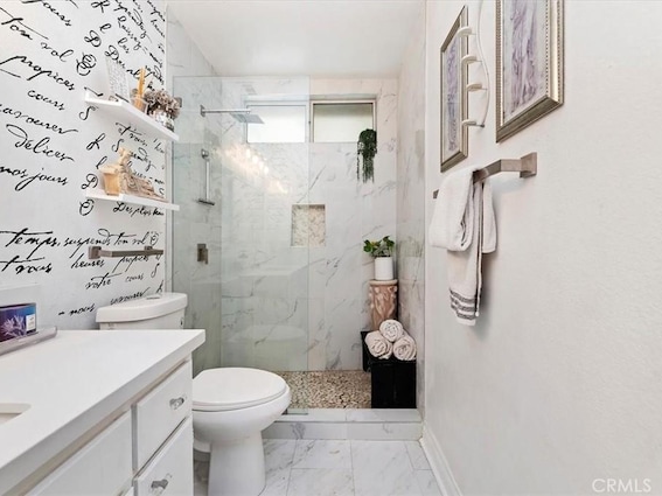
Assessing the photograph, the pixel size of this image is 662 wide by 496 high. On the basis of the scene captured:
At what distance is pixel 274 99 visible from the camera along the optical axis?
2.33 metres

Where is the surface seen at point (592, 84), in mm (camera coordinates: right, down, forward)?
(509, -319, 707)

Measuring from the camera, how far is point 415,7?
207 centimetres

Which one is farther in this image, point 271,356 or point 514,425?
point 271,356

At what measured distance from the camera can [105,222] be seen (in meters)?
1.49

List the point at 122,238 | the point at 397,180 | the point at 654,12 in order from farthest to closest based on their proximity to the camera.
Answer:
the point at 397,180
the point at 122,238
the point at 654,12

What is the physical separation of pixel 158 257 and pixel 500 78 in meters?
1.82

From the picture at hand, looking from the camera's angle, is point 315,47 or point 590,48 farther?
point 315,47

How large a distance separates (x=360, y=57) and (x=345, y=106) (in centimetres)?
53

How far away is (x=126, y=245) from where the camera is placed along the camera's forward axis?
1.64 m

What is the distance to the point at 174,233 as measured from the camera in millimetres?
2107

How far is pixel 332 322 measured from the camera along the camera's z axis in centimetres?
301

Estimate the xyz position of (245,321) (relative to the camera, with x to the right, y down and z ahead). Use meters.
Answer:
(-0.58, 0.49, 2.32)

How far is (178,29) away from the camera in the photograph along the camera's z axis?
215 cm

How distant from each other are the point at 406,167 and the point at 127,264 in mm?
1903

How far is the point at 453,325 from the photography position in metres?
1.53

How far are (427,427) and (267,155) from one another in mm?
1924

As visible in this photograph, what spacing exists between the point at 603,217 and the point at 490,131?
62 centimetres

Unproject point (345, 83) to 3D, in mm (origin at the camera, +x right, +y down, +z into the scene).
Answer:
(115, -1417, 3012)

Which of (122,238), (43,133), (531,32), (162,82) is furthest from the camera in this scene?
(162,82)

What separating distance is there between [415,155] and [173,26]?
1.71 meters

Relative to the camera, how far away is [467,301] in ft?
3.81

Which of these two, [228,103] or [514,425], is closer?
[514,425]
